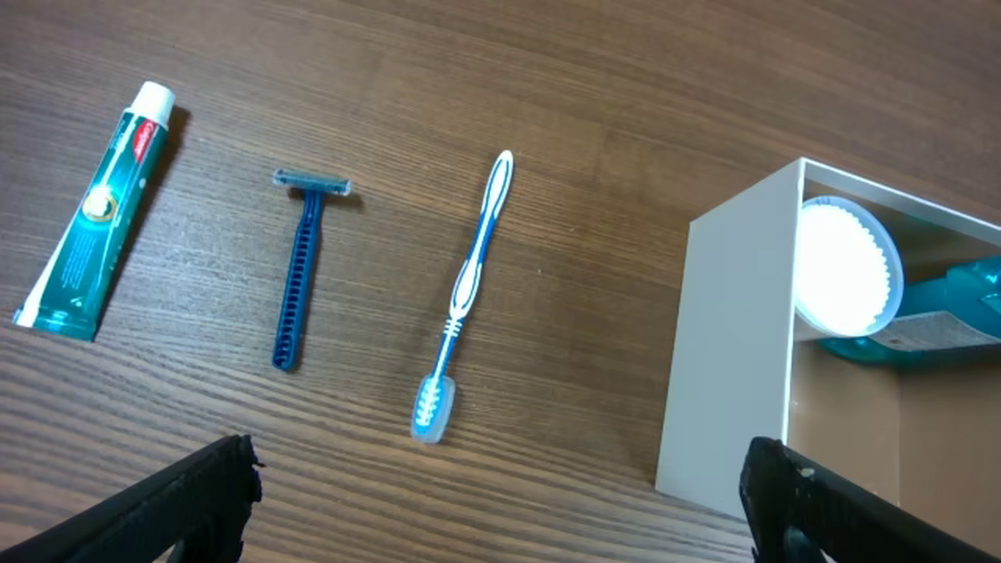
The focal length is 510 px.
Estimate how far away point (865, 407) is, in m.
0.356
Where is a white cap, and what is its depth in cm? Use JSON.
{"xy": [150, 107], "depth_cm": 27.8}
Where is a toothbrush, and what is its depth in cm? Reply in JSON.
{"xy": [435, 393], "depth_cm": 27.5}
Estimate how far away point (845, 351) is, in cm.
35.7
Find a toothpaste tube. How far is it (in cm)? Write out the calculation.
Pixel: (64, 304)
Endpoints: (51, 330), (173, 104)
Size in pixels = sqrt((173 - 51)^2 + (330 - 104)^2) = 257 px
Actual size ≈ 13.7 cm
Depth = focal length * actual size / size in pixels = 510 * 13.7 / 257 = 27.2 cm
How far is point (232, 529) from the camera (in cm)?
8.8
